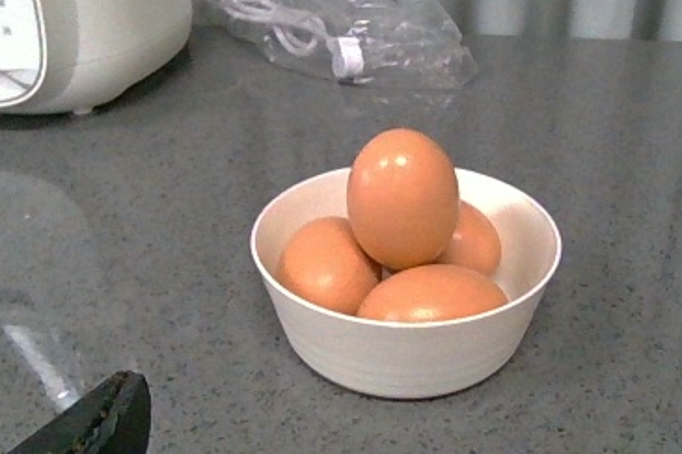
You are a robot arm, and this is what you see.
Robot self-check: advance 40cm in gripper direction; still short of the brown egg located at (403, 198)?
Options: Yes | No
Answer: No
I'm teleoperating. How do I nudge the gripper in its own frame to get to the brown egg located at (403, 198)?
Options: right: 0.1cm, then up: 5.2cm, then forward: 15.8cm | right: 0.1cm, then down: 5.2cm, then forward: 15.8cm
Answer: right: 0.1cm, then down: 5.2cm, then forward: 15.8cm
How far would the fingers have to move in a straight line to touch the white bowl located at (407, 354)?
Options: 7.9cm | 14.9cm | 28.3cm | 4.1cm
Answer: 14.9cm
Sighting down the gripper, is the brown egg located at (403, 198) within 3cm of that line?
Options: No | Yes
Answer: No
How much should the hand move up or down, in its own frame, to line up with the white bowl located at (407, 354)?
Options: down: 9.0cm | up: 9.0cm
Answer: down: 9.0cm
